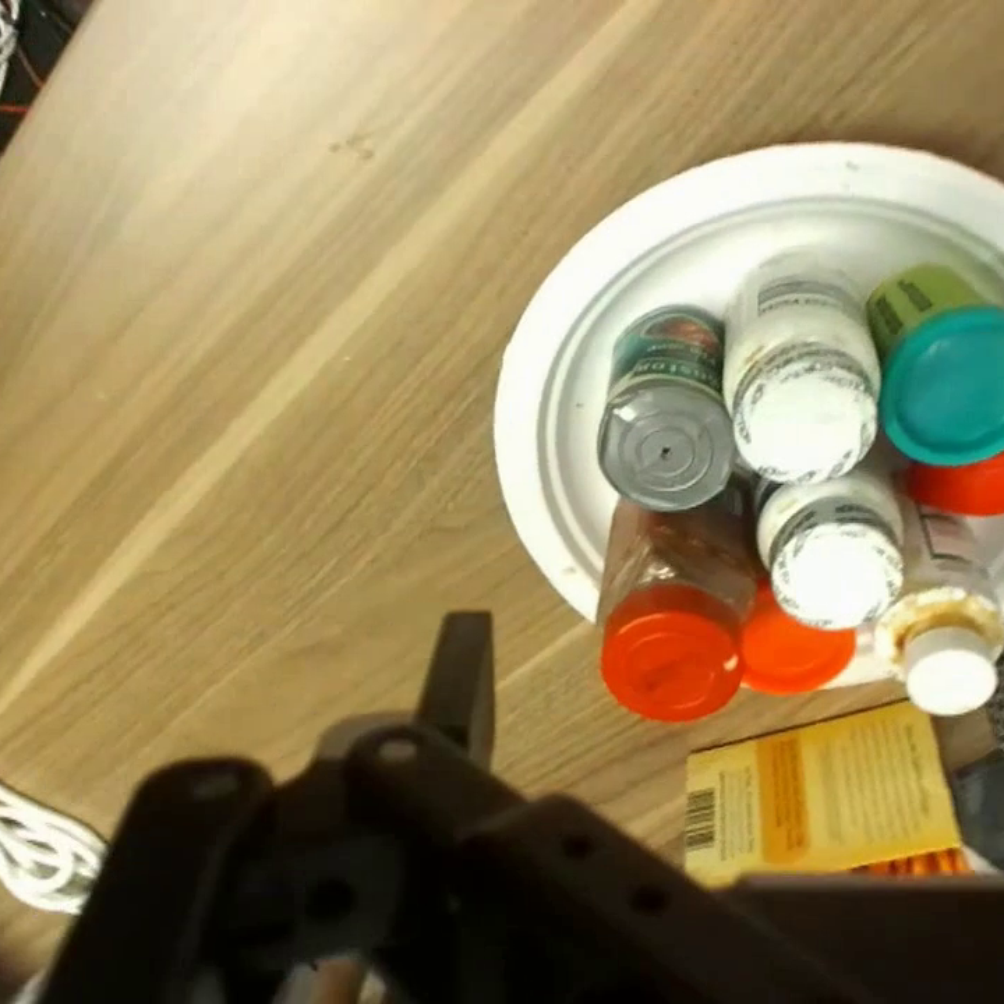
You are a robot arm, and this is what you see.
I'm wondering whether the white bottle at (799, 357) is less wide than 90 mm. Yes.
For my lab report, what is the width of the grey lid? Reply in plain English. I'd put it at 41 mm.
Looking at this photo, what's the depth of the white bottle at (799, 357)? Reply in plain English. About 288 mm.
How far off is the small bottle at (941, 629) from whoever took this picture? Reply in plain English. 318 mm from the camera.
